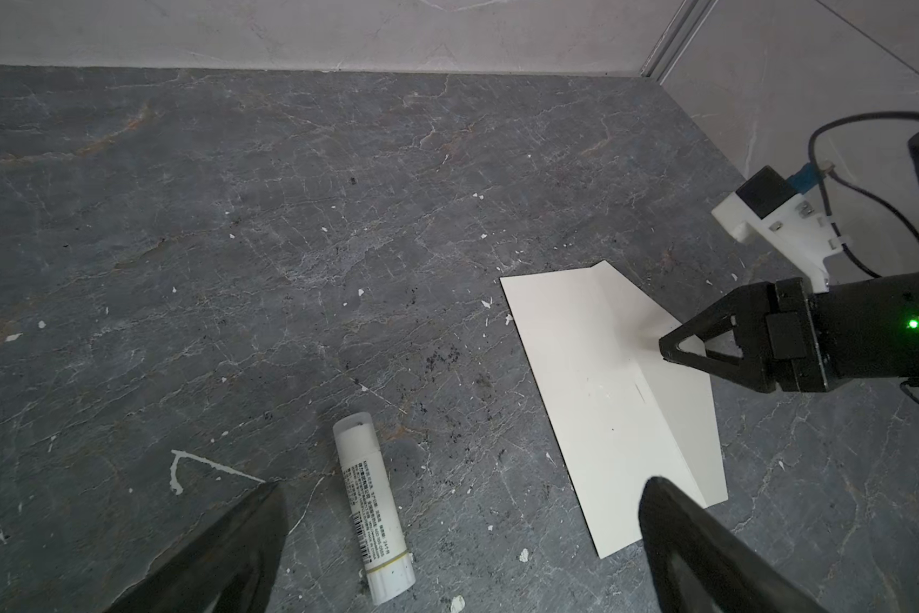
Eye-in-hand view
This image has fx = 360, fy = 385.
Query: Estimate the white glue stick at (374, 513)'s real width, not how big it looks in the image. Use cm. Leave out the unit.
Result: 2.6
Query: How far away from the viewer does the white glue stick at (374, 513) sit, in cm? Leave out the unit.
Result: 21.2
